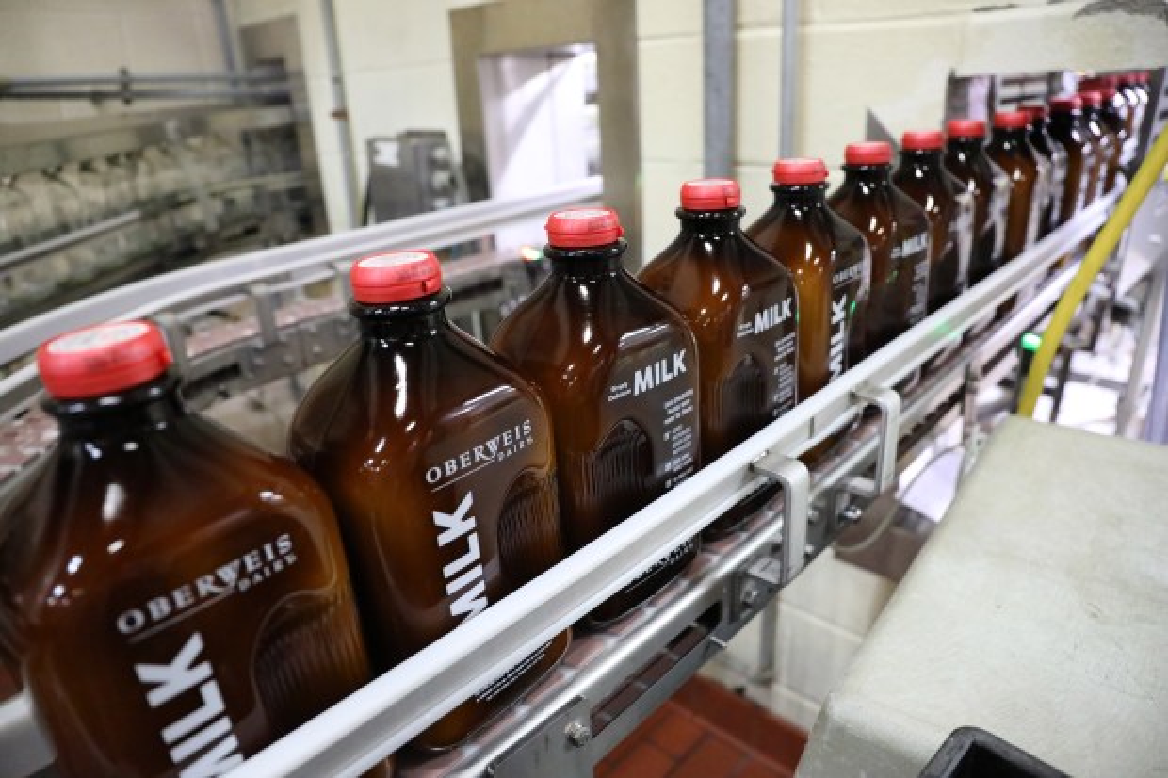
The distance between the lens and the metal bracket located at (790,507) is 0.619 m.
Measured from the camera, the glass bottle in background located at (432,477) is 0.460 m away.
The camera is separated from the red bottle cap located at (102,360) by 0.376 m.
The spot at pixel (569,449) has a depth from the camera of 0.554 m.
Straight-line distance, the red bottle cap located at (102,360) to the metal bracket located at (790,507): 0.407 m.
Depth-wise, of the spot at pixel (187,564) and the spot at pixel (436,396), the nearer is the spot at pixel (187,564).
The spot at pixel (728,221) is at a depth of 0.627 m.
